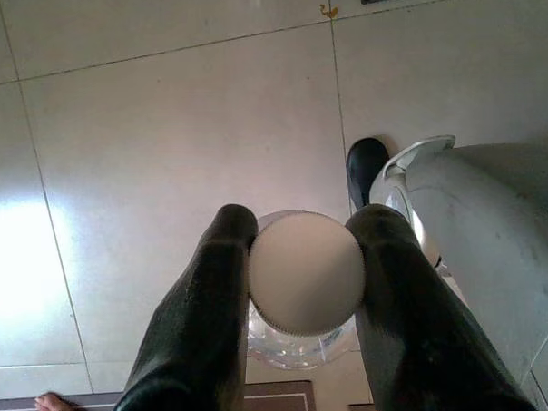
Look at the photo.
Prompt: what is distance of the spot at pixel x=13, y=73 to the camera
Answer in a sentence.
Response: The spot at pixel x=13, y=73 sits about 68.3 cm away.

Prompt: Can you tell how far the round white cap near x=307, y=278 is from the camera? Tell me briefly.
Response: About 8.0 cm from the camera.

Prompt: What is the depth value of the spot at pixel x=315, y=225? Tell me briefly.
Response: Around 8.8 cm.

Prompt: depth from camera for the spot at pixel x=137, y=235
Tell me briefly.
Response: Somewhere near 70.5 cm.

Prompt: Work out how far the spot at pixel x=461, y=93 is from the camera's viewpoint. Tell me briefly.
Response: 58.4 cm.

